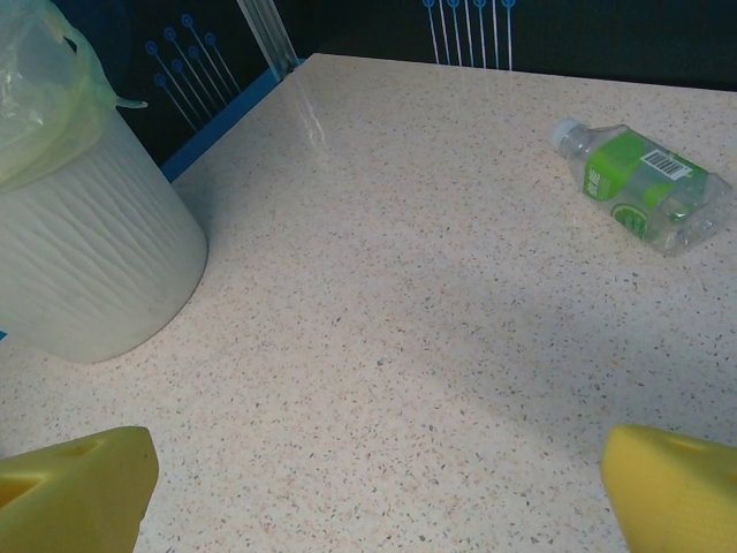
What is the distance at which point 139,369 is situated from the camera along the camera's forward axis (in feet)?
1.505

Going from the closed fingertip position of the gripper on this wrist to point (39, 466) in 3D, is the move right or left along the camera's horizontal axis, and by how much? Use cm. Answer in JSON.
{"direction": "left", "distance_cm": 5.5}

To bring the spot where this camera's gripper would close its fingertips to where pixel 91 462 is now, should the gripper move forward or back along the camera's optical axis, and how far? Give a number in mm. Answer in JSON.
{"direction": "back", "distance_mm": 18}

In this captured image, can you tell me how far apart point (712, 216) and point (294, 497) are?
1.249ft

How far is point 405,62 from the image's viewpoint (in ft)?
2.195

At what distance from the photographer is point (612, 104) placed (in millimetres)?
489

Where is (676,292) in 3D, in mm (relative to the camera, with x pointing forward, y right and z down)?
(345, 237, 8)

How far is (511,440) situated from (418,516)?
8.3 centimetres

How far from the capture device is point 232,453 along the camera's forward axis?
0.373 m

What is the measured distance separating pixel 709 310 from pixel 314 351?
1.033 feet

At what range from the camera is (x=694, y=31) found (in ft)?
1.436

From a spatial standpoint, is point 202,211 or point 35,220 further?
point 202,211

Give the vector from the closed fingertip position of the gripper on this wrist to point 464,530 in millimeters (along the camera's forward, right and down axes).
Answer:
(200, 60, 128)

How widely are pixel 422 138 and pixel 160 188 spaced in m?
0.303

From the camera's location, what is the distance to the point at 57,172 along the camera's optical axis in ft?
1.130

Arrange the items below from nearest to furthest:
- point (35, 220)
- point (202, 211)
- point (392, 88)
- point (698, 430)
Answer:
point (698, 430), point (35, 220), point (202, 211), point (392, 88)

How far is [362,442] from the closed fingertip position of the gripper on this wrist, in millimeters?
269

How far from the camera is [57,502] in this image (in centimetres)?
6.7

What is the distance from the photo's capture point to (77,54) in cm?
35.7

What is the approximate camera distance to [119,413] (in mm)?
433

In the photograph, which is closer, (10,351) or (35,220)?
(35,220)

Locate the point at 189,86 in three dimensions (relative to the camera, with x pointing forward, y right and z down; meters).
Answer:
(0.716, -0.289, -0.311)

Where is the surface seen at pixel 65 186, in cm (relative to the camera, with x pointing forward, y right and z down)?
(35.4, -24.2, -7.6)

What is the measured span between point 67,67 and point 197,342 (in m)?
0.260

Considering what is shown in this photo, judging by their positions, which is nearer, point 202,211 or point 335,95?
point 202,211

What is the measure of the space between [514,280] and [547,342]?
0.216ft

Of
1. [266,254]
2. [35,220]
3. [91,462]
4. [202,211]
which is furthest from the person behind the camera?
[202,211]
